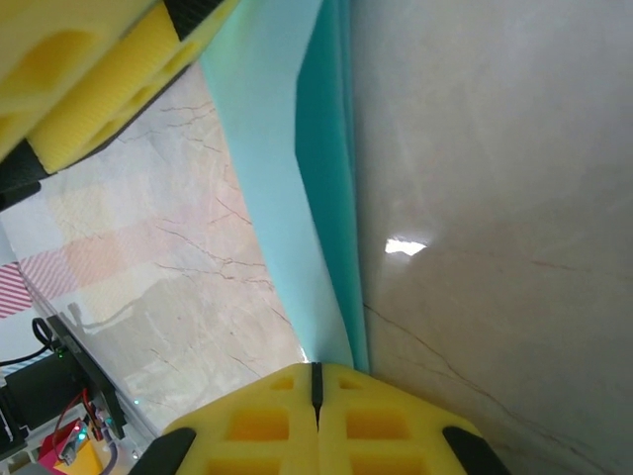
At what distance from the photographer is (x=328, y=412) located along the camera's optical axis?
2.64 inches

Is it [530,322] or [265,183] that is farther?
[265,183]

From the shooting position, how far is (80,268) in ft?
0.897

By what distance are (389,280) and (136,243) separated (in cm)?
13.2

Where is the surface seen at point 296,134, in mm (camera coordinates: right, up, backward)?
(-3, 20, -73)

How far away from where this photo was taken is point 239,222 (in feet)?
0.342

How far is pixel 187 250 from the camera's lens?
13.4cm

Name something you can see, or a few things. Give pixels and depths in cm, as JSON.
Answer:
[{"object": "paper", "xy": [287, 198], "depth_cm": 8.1}]

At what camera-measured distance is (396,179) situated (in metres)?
0.065

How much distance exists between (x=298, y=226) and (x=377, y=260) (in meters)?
0.018

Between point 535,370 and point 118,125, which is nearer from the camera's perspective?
point 535,370

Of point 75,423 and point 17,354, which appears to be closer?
point 75,423

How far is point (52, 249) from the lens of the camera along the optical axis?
328 millimetres

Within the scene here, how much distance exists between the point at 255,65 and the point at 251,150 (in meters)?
0.018

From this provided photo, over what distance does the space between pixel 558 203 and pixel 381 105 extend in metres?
0.029

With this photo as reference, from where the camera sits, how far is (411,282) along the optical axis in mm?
70

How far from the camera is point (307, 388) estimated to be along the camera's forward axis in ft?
0.250

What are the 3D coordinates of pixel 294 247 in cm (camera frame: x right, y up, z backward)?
(-0.4, -0.2, -8.5)
